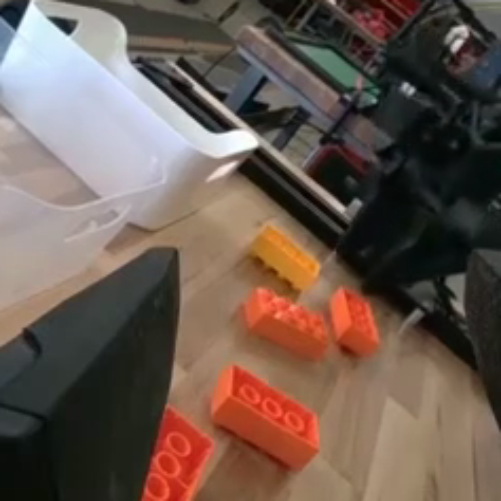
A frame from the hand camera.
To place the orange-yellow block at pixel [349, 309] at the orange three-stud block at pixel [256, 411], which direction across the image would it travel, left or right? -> left
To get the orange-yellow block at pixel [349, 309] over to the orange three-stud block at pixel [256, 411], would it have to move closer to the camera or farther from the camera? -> closer
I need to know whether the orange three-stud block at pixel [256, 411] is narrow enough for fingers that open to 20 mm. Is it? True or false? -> false
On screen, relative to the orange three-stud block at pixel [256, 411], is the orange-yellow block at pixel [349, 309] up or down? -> up
